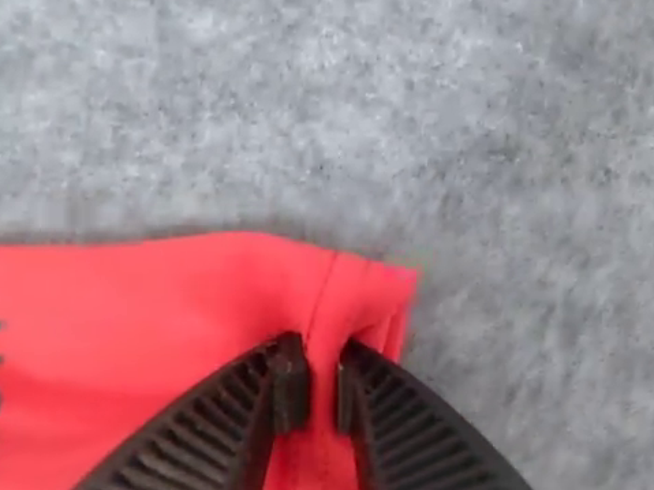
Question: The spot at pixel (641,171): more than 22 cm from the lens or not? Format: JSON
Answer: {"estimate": false}

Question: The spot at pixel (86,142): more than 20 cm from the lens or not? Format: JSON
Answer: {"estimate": false}

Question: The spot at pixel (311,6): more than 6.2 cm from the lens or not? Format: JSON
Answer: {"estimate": true}

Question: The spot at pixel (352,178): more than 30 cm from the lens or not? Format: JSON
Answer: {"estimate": false}

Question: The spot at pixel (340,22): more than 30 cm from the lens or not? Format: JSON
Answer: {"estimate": false}

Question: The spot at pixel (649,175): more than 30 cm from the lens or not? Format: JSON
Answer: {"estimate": false}

